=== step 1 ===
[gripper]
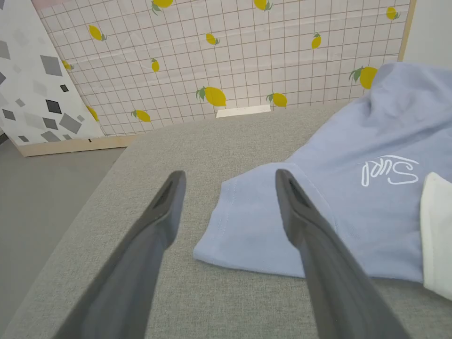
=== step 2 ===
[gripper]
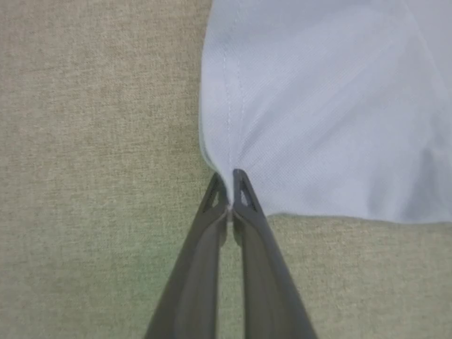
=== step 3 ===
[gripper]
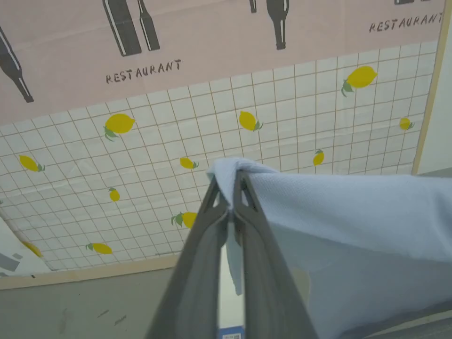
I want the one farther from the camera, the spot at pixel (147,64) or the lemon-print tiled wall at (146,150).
That's the lemon-print tiled wall at (146,150).
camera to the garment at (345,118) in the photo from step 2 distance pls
Estimated at 114 millimetres.
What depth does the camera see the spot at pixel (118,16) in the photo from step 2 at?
Depth: 113 millimetres.
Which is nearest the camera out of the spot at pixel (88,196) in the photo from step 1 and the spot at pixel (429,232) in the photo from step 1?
That would be the spot at pixel (429,232) in the photo from step 1.
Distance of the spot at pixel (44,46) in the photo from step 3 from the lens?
It's about 450 millimetres away.
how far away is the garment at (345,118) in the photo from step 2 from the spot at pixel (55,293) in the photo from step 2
Roughly 171 millimetres.
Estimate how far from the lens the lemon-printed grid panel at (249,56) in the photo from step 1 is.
Around 814 millimetres.
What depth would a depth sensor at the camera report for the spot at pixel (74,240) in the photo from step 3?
Around 739 millimetres.
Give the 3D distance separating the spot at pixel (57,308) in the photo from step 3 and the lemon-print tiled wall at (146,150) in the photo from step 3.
Looks like 687 millimetres.
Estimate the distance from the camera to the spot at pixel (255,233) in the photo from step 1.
Maybe 222 millimetres.
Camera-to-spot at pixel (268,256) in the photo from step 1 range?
Around 206 millimetres.
